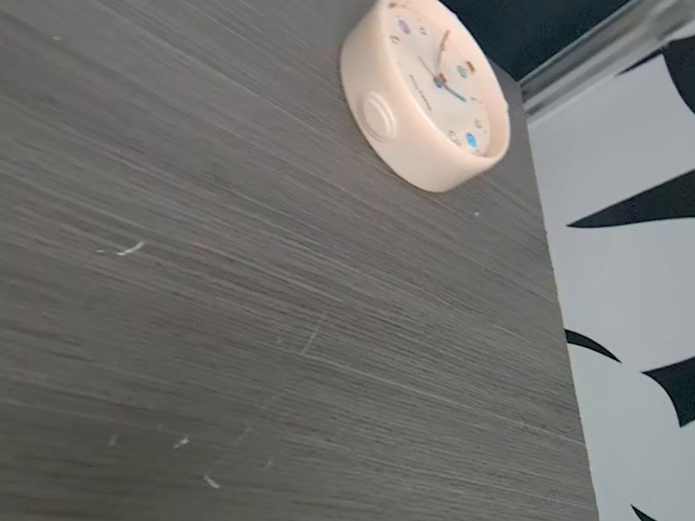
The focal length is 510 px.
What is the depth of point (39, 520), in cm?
14.8
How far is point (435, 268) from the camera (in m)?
0.30
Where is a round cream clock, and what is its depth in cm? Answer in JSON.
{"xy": [425, 91], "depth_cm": 30.2}
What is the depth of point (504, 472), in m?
0.27
